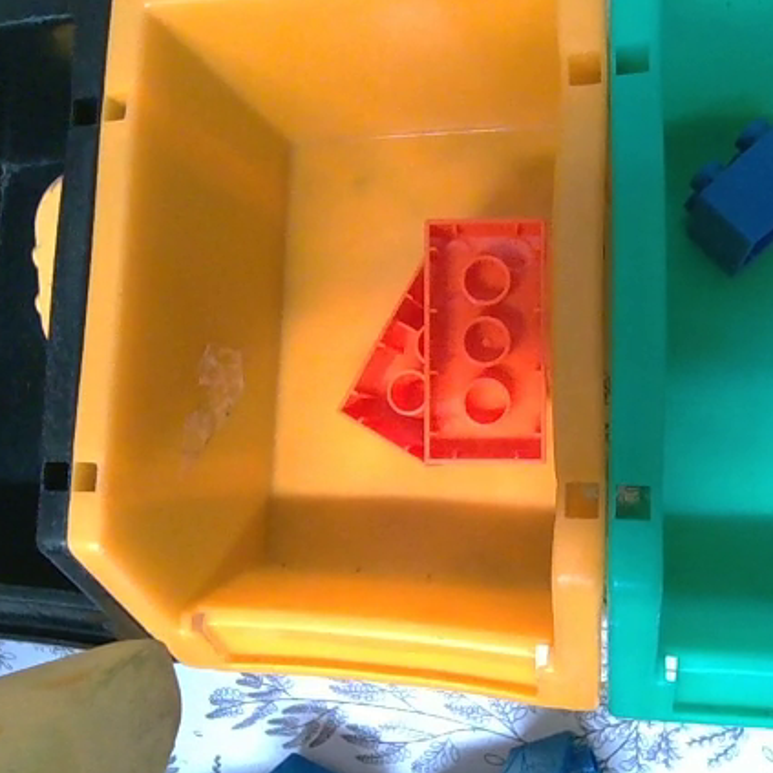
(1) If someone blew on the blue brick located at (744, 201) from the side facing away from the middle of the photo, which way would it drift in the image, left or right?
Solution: Left.
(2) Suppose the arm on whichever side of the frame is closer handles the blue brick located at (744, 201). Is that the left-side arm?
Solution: No.
